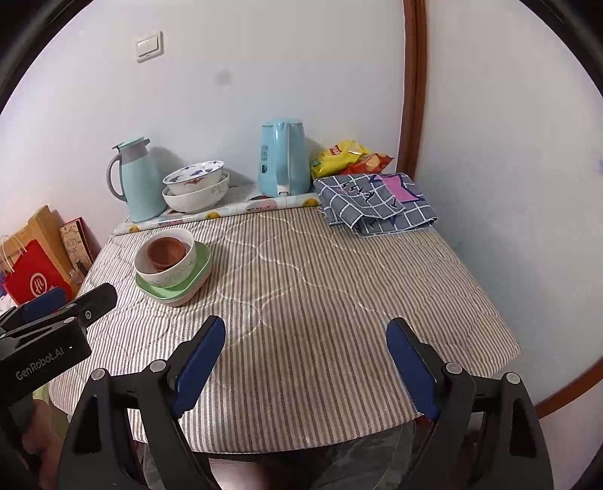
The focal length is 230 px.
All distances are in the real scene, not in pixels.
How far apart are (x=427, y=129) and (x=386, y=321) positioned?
24.61 inches

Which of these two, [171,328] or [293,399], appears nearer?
[293,399]

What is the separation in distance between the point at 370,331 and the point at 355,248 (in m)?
0.18

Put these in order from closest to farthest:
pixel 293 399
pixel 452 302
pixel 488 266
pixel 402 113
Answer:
pixel 293 399 → pixel 452 302 → pixel 488 266 → pixel 402 113

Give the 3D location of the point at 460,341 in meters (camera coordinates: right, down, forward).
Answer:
(0.242, 0.133, 0.289)

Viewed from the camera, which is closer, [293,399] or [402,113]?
[293,399]

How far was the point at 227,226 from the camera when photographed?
517mm

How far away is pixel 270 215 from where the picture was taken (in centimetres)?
55.0

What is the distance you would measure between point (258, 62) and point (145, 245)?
561 mm

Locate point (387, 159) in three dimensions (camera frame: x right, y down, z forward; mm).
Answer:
(232, -278, 594)

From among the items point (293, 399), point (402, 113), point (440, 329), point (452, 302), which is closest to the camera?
point (293, 399)

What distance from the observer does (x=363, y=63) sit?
20.07 inches

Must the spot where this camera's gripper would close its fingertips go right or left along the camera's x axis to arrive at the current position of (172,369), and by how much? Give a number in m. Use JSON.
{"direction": "left", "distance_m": 0.051}

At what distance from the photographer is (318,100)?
1.893ft

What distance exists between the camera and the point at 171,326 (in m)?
0.32

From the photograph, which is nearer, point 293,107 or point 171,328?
point 171,328

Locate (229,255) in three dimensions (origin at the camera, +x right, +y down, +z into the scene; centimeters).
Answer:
(-15.2, -0.3, 44.3)

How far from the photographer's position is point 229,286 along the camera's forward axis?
38.4 centimetres

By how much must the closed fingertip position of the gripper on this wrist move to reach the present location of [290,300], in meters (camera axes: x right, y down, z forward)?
(-0.026, 0.032, 0.234)

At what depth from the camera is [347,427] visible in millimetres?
216

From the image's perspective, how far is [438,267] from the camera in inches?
16.30

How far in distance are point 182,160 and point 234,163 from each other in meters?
0.17

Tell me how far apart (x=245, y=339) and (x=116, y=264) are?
40.4 centimetres

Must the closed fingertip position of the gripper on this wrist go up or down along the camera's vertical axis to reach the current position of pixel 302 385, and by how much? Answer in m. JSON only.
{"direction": "down", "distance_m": 0.125}

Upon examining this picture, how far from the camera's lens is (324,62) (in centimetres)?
49.9

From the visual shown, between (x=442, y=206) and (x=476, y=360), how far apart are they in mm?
493

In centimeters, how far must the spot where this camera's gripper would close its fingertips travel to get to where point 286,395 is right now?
18.2
